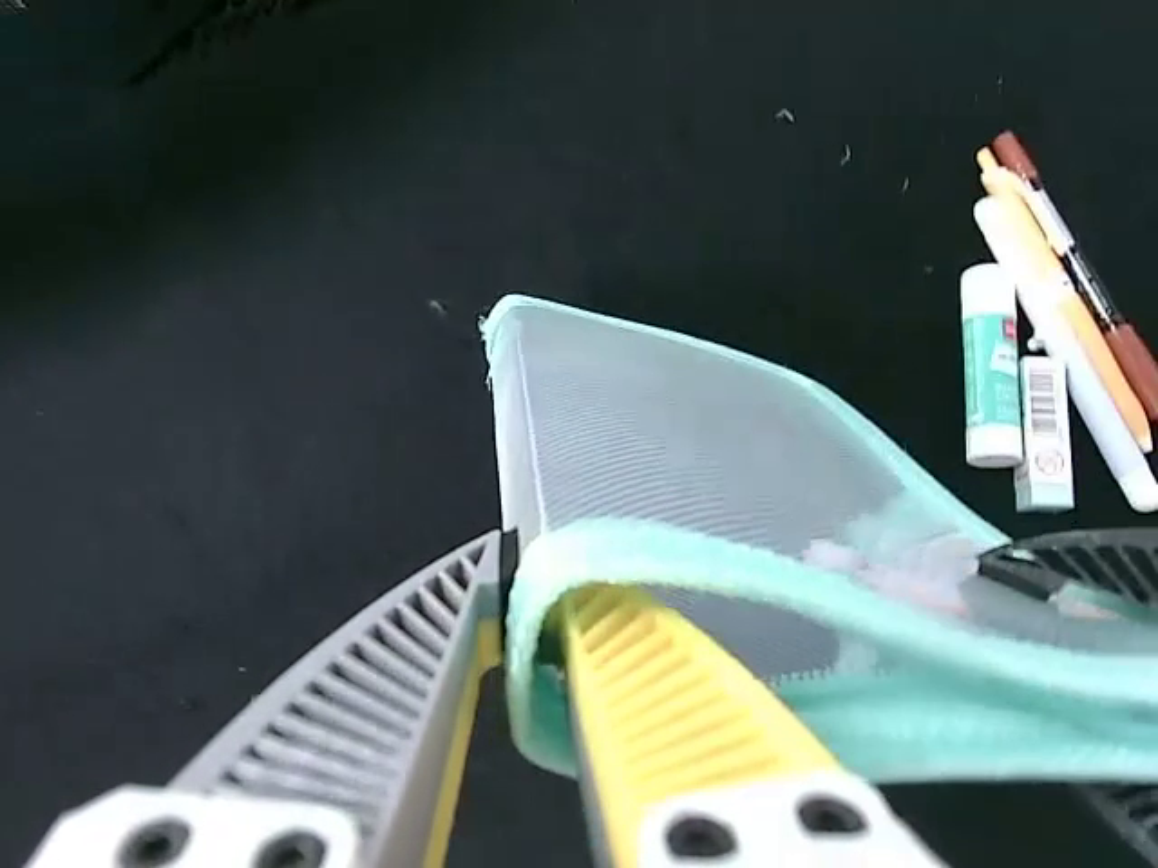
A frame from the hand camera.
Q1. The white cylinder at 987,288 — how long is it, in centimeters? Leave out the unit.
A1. 9.1

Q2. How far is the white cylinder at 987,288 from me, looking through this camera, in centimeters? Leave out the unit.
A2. 35.4

